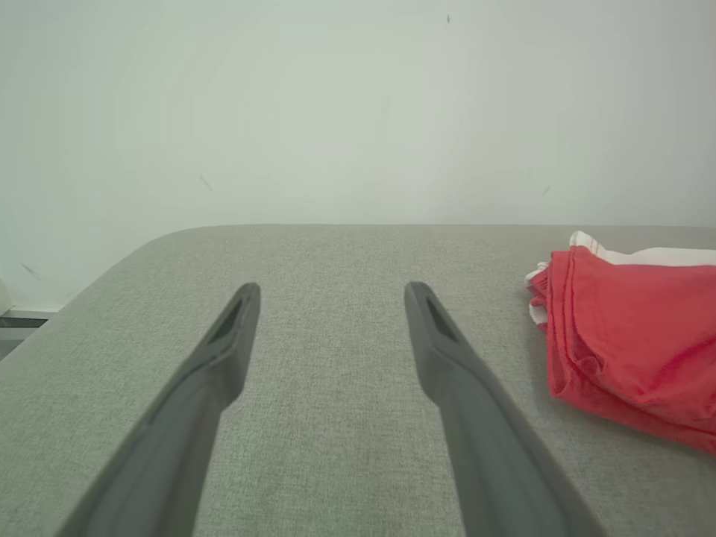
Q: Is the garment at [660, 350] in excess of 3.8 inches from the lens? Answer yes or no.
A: yes
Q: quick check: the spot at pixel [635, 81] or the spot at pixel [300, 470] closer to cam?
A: the spot at pixel [300, 470]
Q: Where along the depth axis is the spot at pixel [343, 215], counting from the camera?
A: 25.8 inches
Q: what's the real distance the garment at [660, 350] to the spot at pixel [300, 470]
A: 8.5 inches
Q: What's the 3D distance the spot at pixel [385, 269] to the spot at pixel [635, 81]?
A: 19.7 inches
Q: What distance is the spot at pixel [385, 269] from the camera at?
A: 14.3 inches
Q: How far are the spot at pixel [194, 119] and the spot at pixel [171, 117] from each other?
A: 1.6 inches
